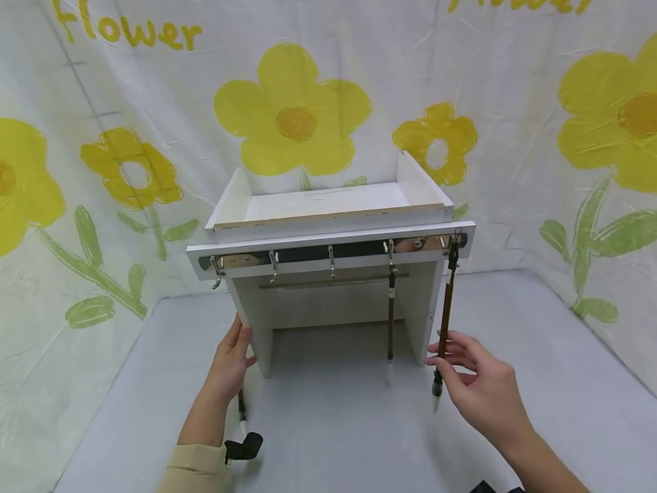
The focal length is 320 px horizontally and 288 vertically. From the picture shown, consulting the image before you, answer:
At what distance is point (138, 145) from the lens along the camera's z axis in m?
0.590

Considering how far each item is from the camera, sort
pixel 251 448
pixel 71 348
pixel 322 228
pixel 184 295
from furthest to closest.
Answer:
1. pixel 184 295
2. pixel 71 348
3. pixel 251 448
4. pixel 322 228

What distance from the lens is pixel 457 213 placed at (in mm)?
710

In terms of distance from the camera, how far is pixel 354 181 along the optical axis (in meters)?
0.656

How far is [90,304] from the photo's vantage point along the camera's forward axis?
61.5cm

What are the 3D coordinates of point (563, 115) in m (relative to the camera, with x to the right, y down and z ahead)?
(0.413, -0.257, 0.592)

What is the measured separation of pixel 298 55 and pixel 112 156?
0.392 meters

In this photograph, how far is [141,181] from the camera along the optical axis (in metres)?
0.620

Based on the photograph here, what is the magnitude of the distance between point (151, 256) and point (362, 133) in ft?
1.823

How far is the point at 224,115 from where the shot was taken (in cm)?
55.8

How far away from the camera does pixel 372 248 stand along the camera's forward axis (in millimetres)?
465

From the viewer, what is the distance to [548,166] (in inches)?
25.46

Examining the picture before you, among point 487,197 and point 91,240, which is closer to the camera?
point 91,240

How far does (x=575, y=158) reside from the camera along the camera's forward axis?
1.978 feet

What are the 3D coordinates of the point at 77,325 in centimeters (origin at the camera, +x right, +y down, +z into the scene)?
(-46.4, 16.2, 57.7)

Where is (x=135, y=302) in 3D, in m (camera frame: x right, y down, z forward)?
(-0.460, 0.148, 0.753)

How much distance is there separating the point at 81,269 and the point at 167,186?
0.785ft

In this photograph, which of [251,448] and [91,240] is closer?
[251,448]

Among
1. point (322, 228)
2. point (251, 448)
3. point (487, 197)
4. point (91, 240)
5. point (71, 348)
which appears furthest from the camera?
point (487, 197)

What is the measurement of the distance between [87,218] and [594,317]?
1.030m

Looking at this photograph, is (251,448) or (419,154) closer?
(251,448)

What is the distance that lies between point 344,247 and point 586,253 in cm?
49.7

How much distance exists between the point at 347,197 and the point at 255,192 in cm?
19.2
